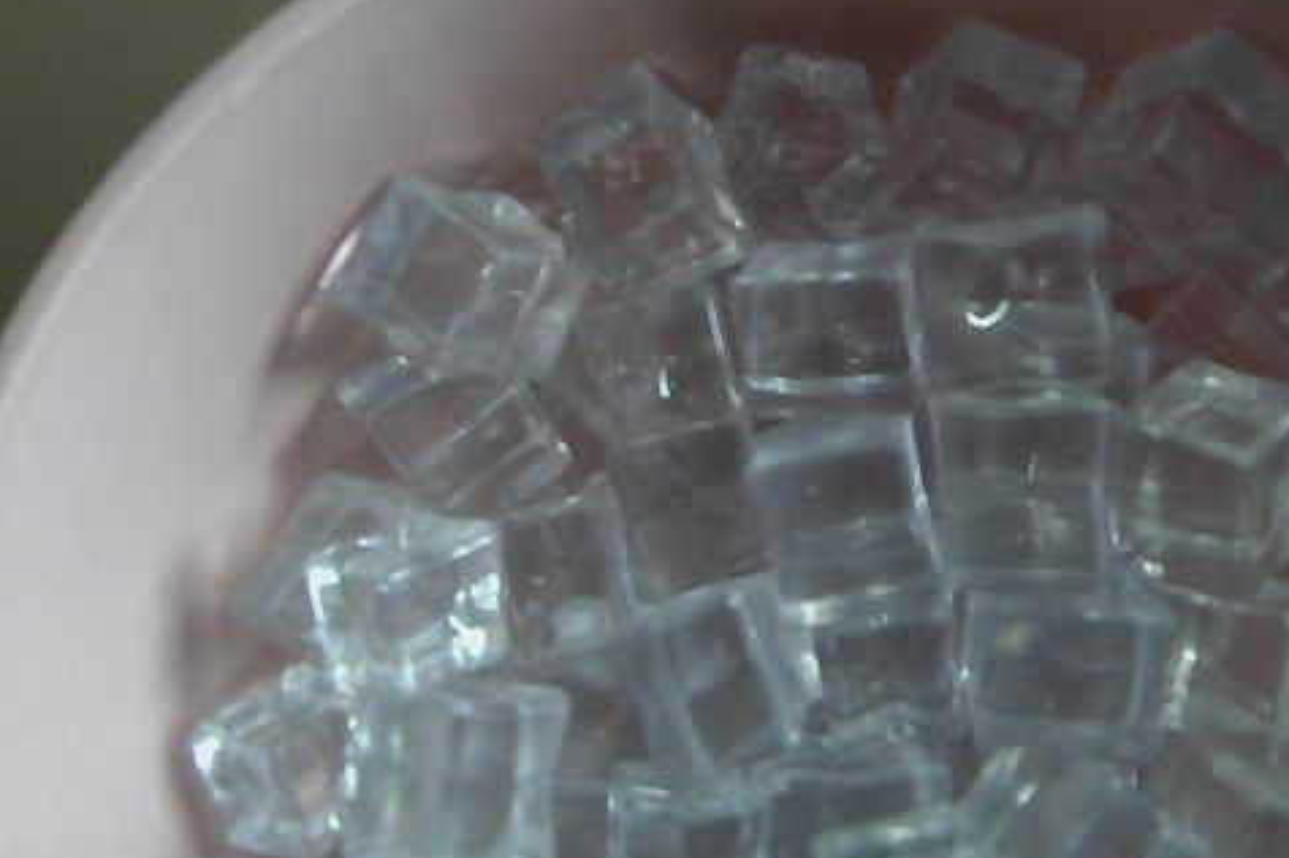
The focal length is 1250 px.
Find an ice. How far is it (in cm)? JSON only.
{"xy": [451, 764], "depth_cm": 16.1}
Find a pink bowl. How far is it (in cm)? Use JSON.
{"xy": [137, 441], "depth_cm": 14.5}
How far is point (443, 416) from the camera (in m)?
0.171
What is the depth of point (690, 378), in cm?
16.9
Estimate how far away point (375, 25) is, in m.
0.127
